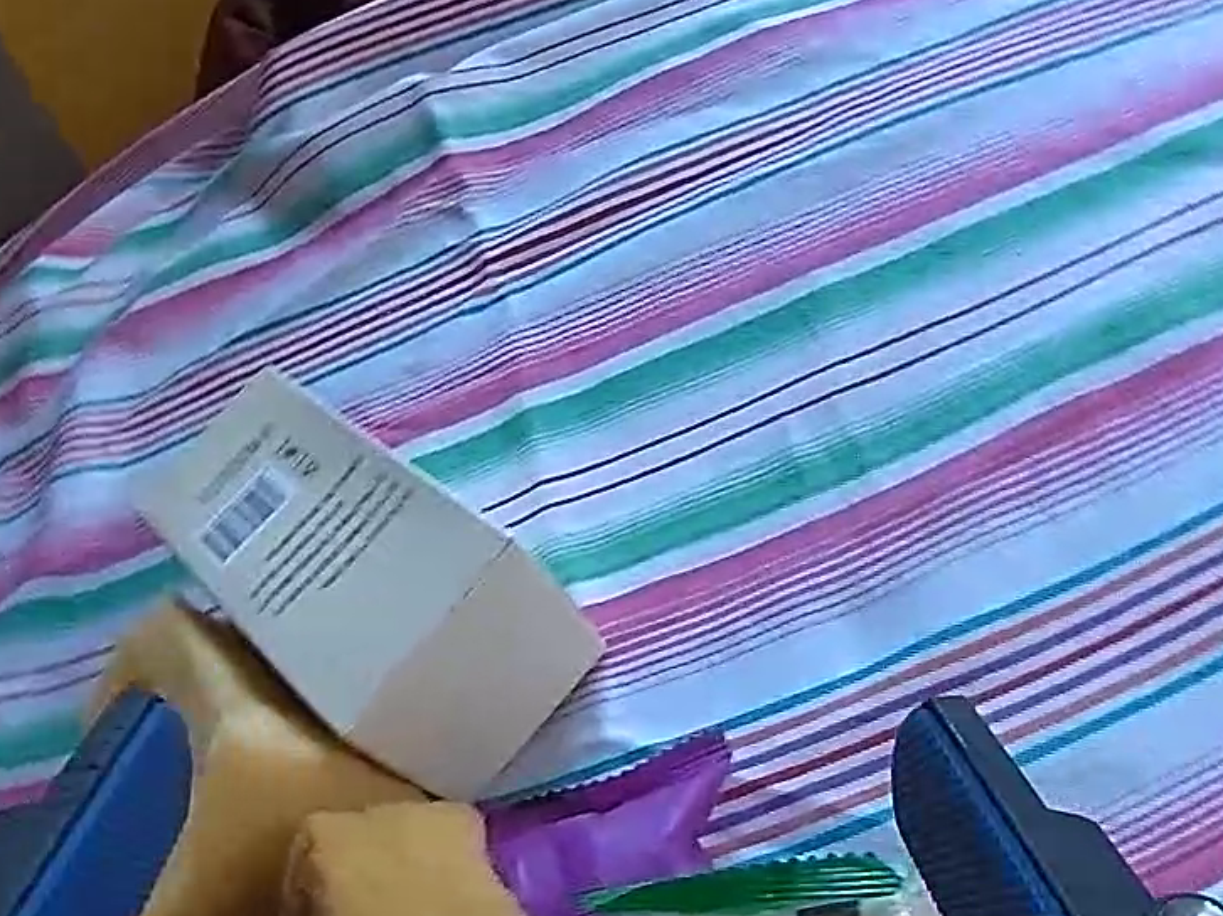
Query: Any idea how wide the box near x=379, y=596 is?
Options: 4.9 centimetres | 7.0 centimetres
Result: 4.9 centimetres
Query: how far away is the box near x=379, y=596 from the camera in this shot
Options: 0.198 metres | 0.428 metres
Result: 0.198 metres
